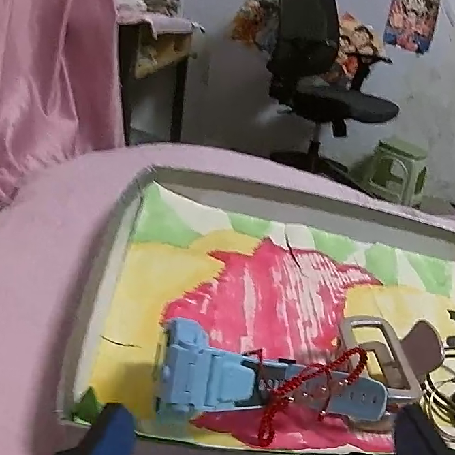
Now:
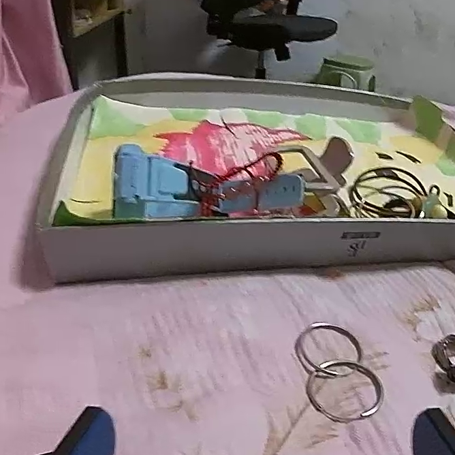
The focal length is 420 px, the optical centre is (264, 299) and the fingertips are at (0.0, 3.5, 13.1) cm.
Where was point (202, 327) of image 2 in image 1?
out of view
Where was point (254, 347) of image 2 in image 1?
out of view
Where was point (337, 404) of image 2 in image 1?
out of view
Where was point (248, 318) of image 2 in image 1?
out of view
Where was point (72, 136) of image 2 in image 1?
[112, 245]
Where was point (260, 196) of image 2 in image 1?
[332, 399]
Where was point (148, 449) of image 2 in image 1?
out of view
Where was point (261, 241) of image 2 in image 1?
out of view
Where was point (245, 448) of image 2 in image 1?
out of view
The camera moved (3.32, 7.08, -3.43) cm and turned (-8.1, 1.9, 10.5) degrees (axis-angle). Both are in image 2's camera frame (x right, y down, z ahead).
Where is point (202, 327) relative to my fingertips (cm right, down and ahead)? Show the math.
Match in image 1: out of view, so can't triangulate
Depth by eye ≈ 17.7 cm
Right of the camera = (x - centre x) * depth / focal length = (202 - 264) * 17.7 / 420 = -2.6 cm
Down from the camera = (y - centre y) * depth / focal length = (327 - 299) * 17.7 / 420 = 1.2 cm
Offset = (right, down, depth) - fingertips = (-2.6, 1.2, 17.7) - (0.0, 3.5, 13.1) = (-2.6, -2.3, 4.6) cm
Between the fingers? no
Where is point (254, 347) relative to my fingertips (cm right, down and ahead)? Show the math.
Match in image 1: out of view, so can't triangulate
Depth by eye ≈ 17.3 cm
Right of the camera = (x - centre x) * depth / focal length = (254 - 264) * 17.3 / 420 = -0.4 cm
Down from the camera = (y - centre y) * depth / focal length = (347 - 299) * 17.3 / 420 = 2.0 cm
Offset = (right, down, depth) - fingertips = (-0.4, 2.0, 17.3) - (0.0, 3.5, 13.1) = (-0.4, -1.5, 4.2) cm
Between the fingers? no
